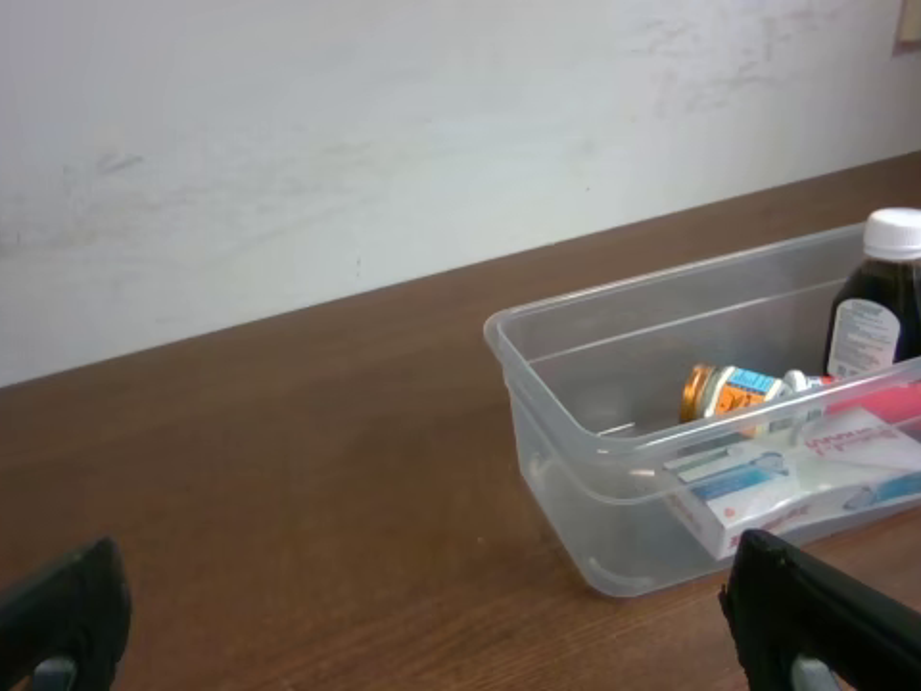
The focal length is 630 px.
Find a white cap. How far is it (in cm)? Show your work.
Pixel: (898, 233)
Endpoints: (898, 208), (898, 260)
Size in the image = 260 − 208 = 52 px
Physical size ≈ 2.8 cm
Distance = focal length × physical size ÷ size in the image = 630 × 2.8 ÷ 52 = 33.9 cm
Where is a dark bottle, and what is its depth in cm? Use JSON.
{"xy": [881, 315], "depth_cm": 35.3}
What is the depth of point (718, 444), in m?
0.247
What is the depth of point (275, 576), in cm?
33.3
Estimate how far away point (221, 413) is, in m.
0.481
